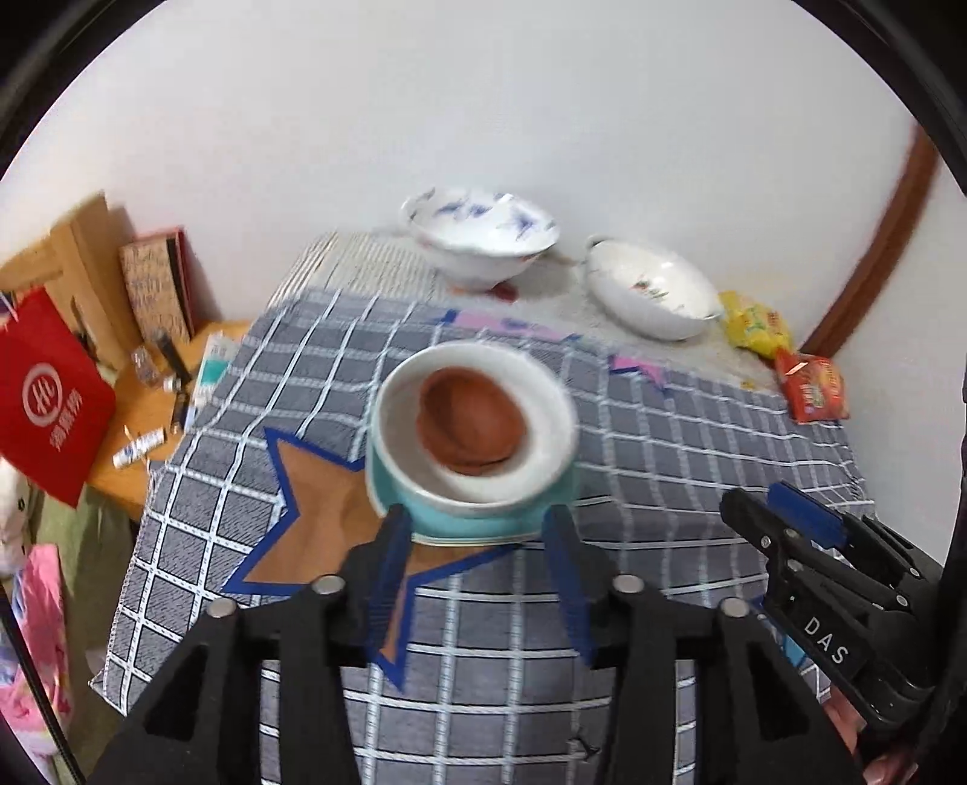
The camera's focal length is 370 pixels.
Any idea how wide the small brown bowl at <471, 426> is? (in inches) Leave out the unit. -> 2.8
How far is the small brown bowl at <471, 426> from me, looking through this camera? (in inches) Leave out the unit. -> 9.8
Depth reading at the white bowl at <549, 448>? (in inches) Leave out the unit. -> 9.1
